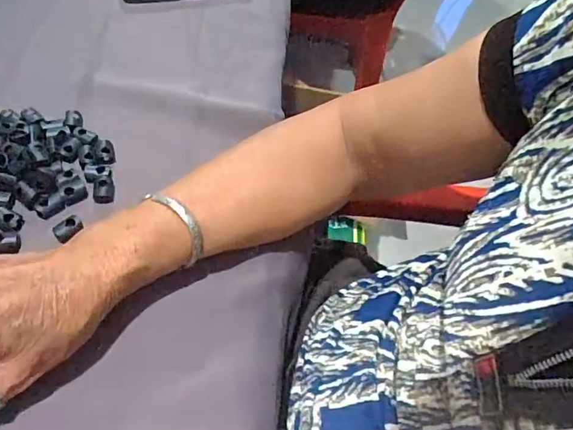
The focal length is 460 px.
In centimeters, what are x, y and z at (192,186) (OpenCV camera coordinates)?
(-6.5, -2.0, 31.1)

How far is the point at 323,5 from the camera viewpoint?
3.027 ft

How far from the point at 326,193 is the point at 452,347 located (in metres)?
0.133

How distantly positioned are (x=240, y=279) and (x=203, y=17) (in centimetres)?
35.3

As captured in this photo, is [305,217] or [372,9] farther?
[372,9]

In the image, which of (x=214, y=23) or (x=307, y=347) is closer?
(x=307, y=347)

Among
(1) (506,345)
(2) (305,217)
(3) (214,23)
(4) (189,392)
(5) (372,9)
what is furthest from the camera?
(5) (372,9)

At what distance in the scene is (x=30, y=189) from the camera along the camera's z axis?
1.073 feet

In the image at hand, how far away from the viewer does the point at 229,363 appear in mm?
302

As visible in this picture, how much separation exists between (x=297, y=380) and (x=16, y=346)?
0.588ft

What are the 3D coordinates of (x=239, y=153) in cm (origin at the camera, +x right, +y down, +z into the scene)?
(-3.5, -4.5, 33.3)

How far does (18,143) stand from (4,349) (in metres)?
0.184

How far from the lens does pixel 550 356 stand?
209 mm

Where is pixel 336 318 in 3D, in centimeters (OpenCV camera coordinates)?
(3.4, 7.4, 35.9)

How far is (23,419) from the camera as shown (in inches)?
10.10

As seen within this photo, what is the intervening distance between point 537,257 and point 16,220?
318 millimetres

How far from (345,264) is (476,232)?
19.1 centimetres

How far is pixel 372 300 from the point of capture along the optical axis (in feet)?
1.147

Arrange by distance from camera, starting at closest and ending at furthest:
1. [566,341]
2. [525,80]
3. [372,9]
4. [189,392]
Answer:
[566,341]
[525,80]
[189,392]
[372,9]

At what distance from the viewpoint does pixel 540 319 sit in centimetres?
22.1

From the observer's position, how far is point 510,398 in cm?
21.8

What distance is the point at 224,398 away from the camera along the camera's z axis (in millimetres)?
292

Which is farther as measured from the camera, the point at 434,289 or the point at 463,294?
the point at 434,289
